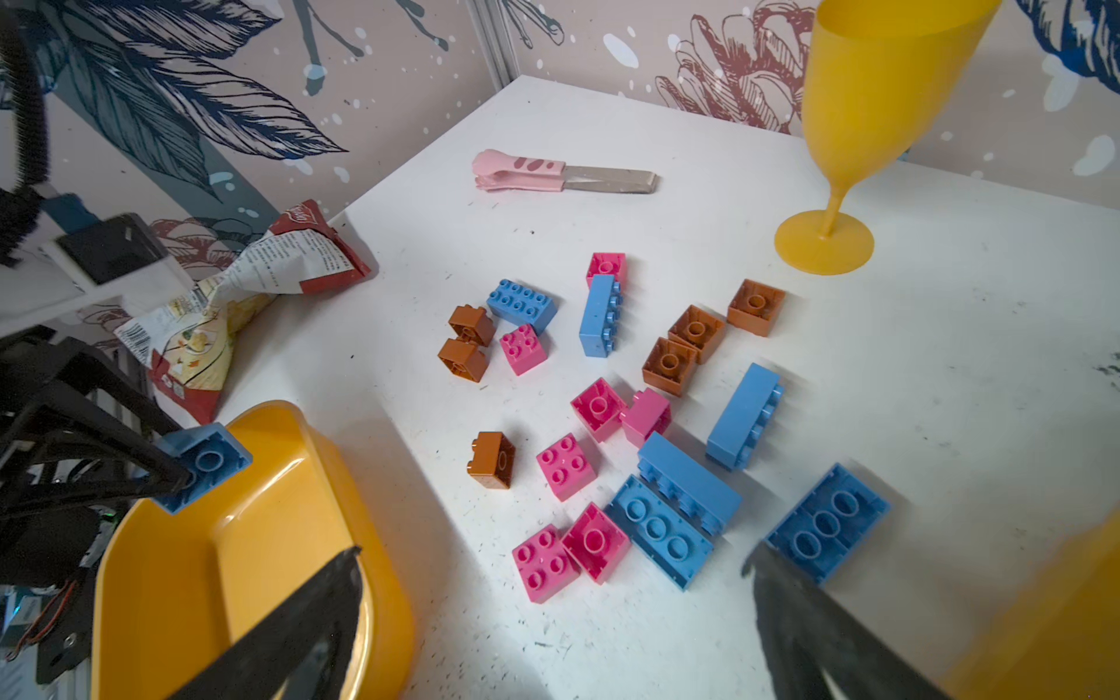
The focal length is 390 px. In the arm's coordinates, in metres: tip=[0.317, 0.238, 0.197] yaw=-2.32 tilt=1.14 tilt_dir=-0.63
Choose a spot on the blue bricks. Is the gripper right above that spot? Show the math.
Blue bricks: at (661, 529)
Going straight down, the gripper lands at: (631, 625)
Offset right in the image: about 0.026 m
Offset up in the image: about 0.047 m
Image right, in the arm's axes = (cos(yaw), sin(yaw)) = (cos(-2.32), sin(-2.32)) = (-0.681, -0.732)
Image up, in the arm's axes = (-sin(yaw), cos(yaw)) = (0.732, -0.681)
Move = offset right * image right + offset up * image up = 0.026 * (-0.681, -0.732) + 0.047 * (0.732, -0.681) = (0.017, -0.051) m
New position = tip + move = (0.317, 0.238) + (0.017, -0.051) = (0.334, 0.187) m
Length of the move = sqrt(0.017^2 + (-0.051)^2) = 0.054 m
Lined up (within 0.02 m)? 0.054 >= 0.02, so no
